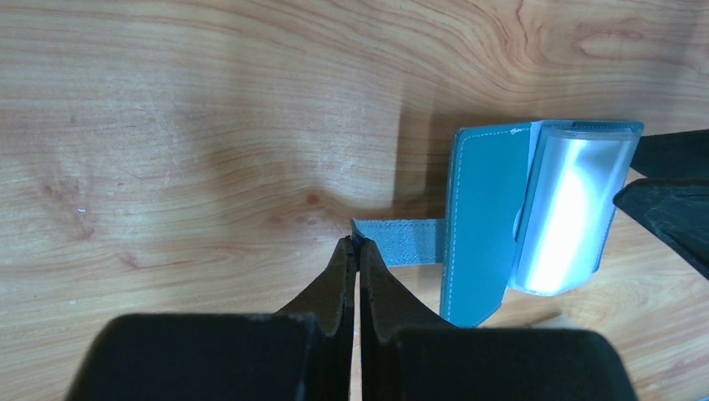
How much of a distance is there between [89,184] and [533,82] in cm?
20.3

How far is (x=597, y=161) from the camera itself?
7.08 inches

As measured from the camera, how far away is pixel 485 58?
0.555 feet

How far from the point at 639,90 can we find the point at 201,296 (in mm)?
266

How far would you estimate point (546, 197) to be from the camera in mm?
189

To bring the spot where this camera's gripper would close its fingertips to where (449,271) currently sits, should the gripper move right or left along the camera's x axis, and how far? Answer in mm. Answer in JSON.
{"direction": "right", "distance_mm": 41}

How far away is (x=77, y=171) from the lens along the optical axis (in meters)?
0.13

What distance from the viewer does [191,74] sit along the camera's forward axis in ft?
0.43

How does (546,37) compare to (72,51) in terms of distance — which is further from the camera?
(546,37)

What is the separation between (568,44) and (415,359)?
0.677ft

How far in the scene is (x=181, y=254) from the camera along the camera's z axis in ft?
0.50

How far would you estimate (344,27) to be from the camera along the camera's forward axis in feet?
0.47

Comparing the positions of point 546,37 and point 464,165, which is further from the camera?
point 546,37

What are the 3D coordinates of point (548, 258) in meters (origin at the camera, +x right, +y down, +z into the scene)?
(0.105, 0.030, 0.200)

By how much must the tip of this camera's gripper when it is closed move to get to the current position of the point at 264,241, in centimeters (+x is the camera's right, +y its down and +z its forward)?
(-4.2, -0.1, 1.4)

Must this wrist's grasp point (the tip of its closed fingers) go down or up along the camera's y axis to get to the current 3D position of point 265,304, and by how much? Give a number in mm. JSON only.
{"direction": "down", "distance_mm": 31}

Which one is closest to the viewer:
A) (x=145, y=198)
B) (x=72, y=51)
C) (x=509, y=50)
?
(x=72, y=51)

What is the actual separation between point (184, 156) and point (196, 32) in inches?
1.78

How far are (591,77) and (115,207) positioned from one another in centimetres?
23.8

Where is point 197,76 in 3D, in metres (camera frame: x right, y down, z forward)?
(-0.060, -0.047, 0.131)

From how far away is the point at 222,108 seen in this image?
0.452ft

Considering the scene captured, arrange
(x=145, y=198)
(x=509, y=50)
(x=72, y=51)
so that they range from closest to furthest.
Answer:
(x=72, y=51), (x=145, y=198), (x=509, y=50)

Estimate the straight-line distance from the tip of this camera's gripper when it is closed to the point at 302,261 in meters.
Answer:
0.04

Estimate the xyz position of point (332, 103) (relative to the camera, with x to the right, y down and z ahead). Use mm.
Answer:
(-12, -42, 152)

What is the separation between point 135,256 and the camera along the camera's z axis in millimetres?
145

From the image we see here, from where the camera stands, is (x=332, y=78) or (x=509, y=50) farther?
(x=509, y=50)

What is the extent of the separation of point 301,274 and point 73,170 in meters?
0.10
